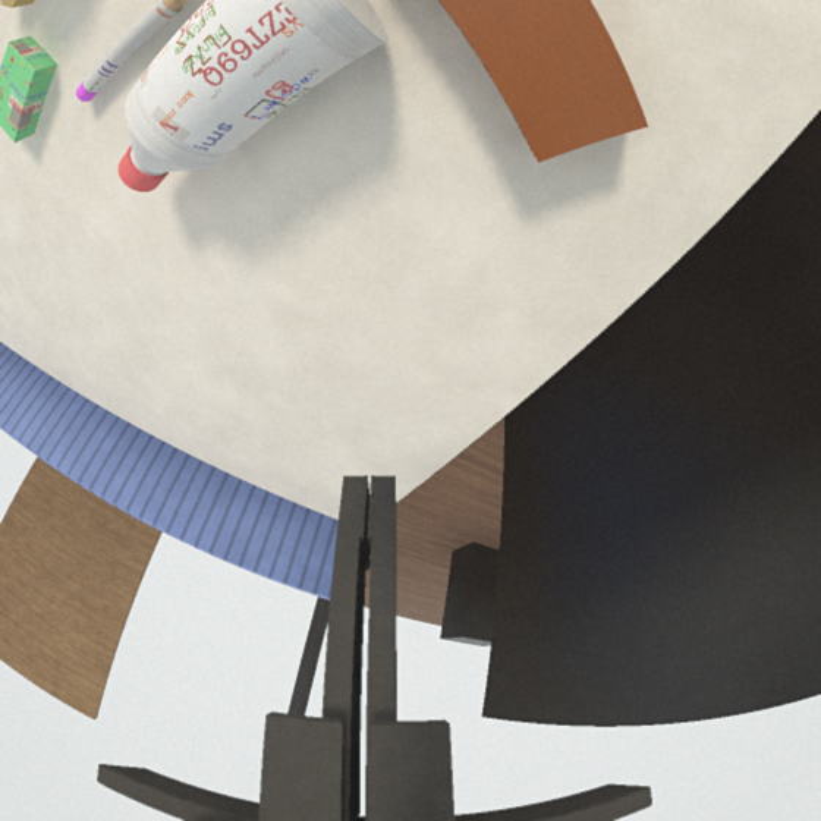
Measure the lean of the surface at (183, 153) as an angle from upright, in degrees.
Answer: 47
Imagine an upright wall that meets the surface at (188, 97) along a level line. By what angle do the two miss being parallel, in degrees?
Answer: 76
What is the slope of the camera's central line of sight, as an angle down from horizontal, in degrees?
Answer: 40
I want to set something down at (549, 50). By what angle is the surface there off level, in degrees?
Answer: 0
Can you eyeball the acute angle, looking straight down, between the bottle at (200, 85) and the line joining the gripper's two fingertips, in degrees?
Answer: 30
